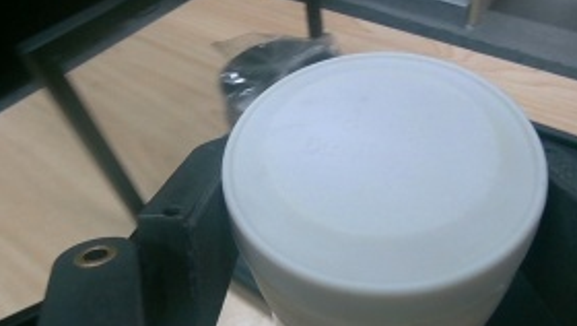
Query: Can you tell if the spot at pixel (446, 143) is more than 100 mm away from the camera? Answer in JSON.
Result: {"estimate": false}
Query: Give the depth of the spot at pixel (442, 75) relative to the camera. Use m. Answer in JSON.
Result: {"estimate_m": 0.090}
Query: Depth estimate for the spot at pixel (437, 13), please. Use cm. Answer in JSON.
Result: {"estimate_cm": 164.4}
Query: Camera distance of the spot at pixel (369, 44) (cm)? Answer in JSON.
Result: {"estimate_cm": 42.4}
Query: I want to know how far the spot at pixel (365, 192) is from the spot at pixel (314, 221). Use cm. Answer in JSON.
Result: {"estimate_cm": 1.0}
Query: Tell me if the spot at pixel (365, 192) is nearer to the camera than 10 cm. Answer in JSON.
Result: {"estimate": true}
